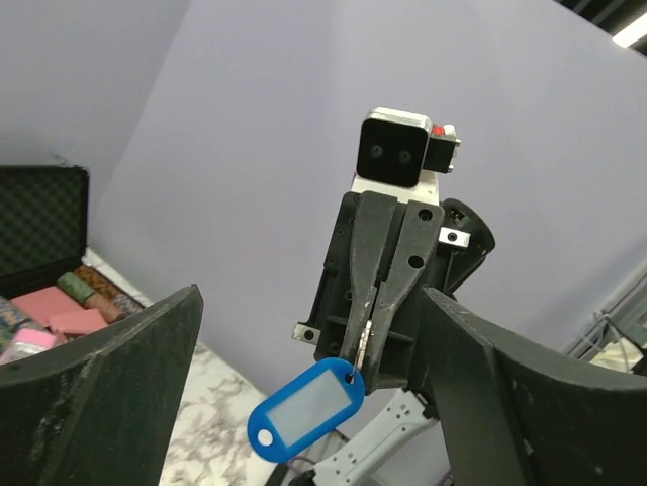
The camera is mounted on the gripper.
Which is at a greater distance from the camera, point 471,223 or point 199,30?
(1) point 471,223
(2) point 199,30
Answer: 2
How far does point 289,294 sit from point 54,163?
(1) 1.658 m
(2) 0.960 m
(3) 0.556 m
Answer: 3
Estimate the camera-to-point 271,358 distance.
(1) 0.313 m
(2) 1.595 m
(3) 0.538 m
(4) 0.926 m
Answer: 4
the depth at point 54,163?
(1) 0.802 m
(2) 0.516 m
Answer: 1
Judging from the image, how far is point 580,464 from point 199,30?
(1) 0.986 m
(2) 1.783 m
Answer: 1
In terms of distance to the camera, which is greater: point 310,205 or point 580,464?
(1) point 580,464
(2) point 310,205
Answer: 2
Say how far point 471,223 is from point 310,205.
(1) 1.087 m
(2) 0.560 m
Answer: 2
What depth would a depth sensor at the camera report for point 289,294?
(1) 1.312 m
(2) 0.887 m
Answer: 2
